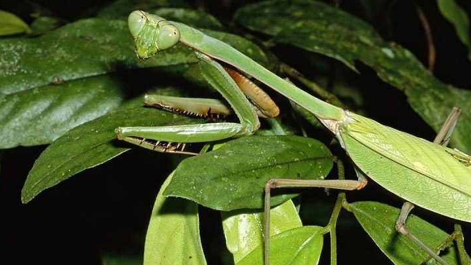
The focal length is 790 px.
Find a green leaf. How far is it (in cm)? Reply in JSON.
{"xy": [91, 146], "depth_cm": 12.0}
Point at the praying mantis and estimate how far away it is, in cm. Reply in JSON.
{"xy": [355, 136], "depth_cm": 14.0}
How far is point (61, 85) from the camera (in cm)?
13.6
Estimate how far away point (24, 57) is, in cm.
13.8
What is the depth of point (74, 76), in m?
0.138
